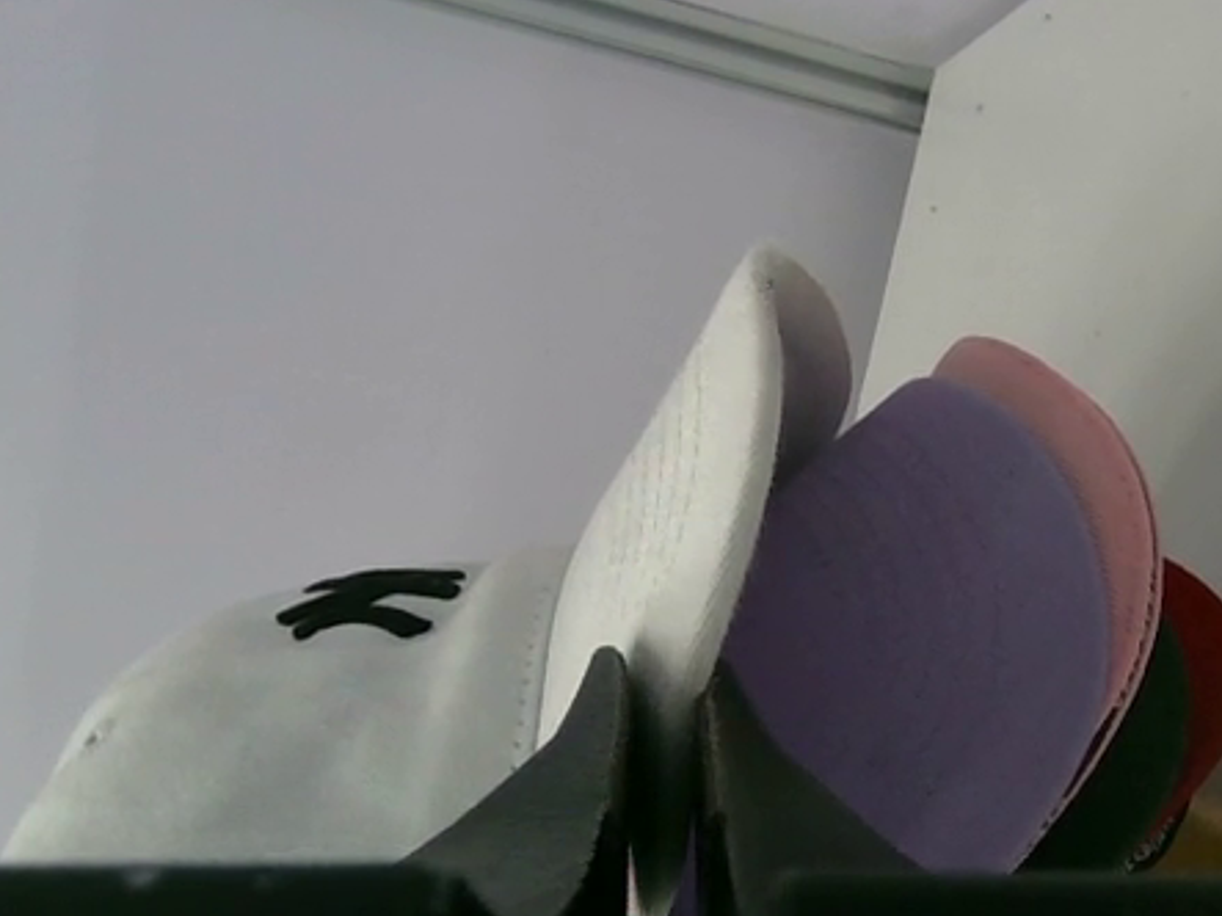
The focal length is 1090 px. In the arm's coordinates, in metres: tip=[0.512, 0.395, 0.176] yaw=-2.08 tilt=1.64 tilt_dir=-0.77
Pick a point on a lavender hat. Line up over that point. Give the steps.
Lavender hat: at (911, 627)
Going straight down, the gripper lands at: (861, 704)
Offset right in the picture ~ 0.007 m
Offset up in the picture ~ 0.011 m
Picture right, in the arm's axes = (cos(yaw), sin(yaw)) = (cos(-2.08), sin(-2.08)) = (-0.487, -0.873)
Picture up, in the arm's axes = (-sin(yaw), cos(yaw)) = (0.873, -0.487)
Move = offset right * picture right + offset up * picture up = 0.007 * (-0.487, -0.873) + 0.011 * (0.873, -0.487) = (0.006, -0.011) m
Target = tip + move = (0.512, 0.395) + (0.006, -0.011) = (0.518, 0.384) m
Length of the move = sqrt(0.006**2 + (-0.011)**2) = 0.013 m
Already lined up (within 0.02 m)? 0.013 < 0.02, so yes
